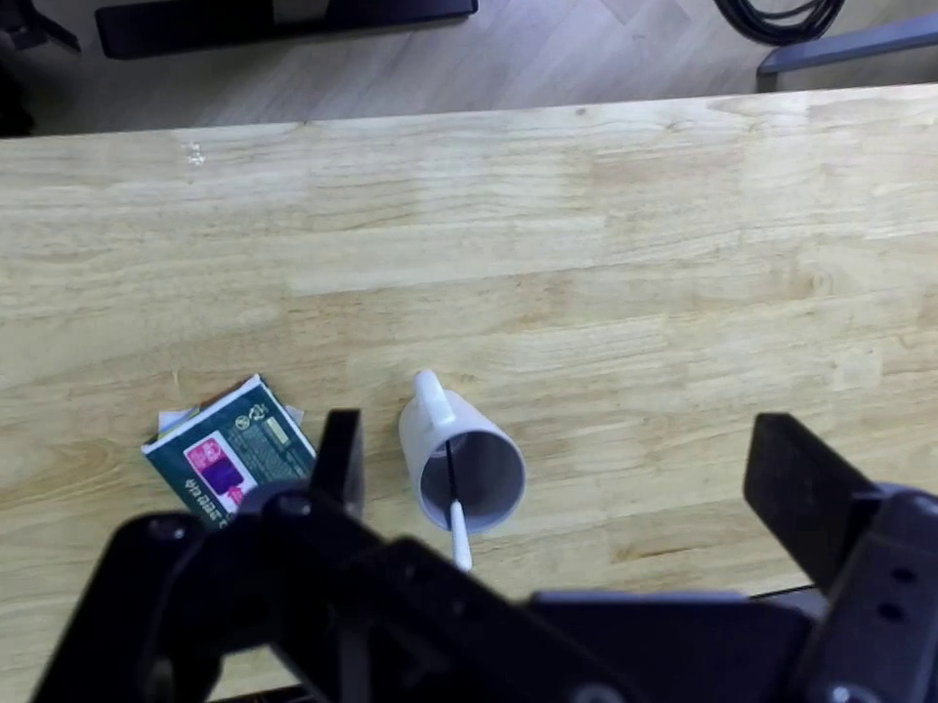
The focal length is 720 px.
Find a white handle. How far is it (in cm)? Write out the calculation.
Location: (432, 398)
Edges: (420, 372), (442, 423)
Span in pixels = √((442 - 420)² + (423 - 372)²) = 56 px
Real span ≈ 4.2 cm
Depth = focal length · real span / span in pixels = 720 · 4.2 / 56 = 54.0 cm
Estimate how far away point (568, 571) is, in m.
0.72
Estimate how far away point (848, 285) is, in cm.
70.1
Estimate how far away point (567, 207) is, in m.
0.62
